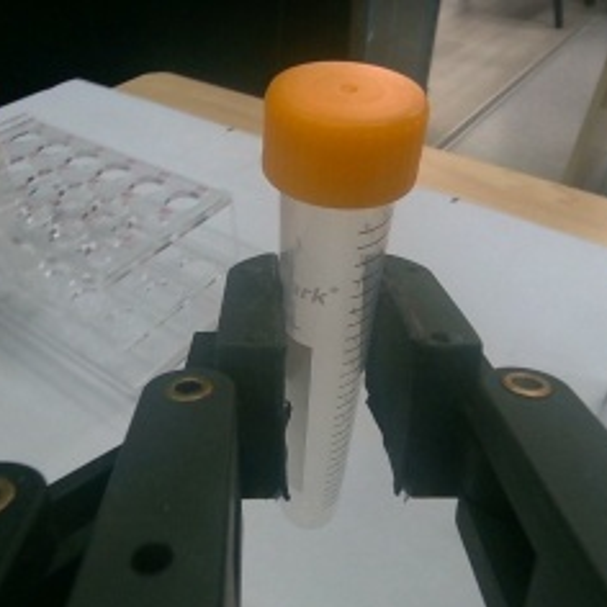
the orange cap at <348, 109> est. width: 0.7 inches
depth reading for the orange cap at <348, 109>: 2.3 inches
